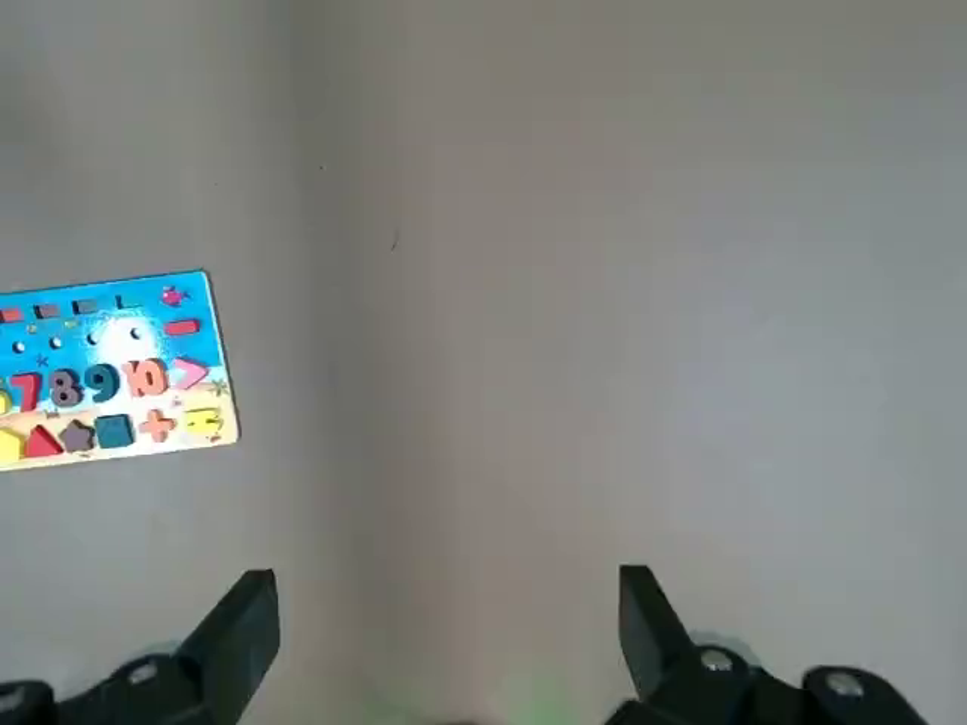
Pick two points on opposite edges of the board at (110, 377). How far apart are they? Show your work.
True span ≈ 18.0 cm
Endpoints: (99, 282), (120, 456)
Span in the image = √((120 − 99)² + (456 − 282)²) = 175 px
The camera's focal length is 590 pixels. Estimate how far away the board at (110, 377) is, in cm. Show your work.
Distance from the camera = focal length × true span / span in the image = 590 × 18.0 / 175 = 60.7 cm
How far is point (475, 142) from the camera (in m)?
0.555
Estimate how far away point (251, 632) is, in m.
0.125
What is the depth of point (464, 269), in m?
0.577
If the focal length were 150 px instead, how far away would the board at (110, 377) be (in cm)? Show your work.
Distance from the camera = focal length × true span / span in the image = 150 × 18.0 / 175 = 15.4 cm
